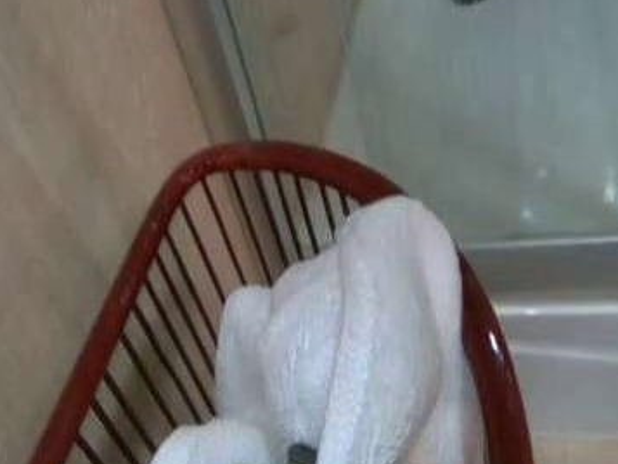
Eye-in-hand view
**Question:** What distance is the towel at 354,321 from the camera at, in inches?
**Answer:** Close to 7.9 inches.

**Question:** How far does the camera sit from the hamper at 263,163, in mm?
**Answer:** Its depth is about 371 millimeters.

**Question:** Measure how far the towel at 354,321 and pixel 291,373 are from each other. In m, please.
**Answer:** Around 0.029 meters.

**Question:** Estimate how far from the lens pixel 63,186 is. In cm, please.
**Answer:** Its depth is about 37.1 centimeters.

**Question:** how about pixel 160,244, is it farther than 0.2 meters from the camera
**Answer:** Yes.

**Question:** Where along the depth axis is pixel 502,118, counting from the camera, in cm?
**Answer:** Maybe 49.1 centimeters.

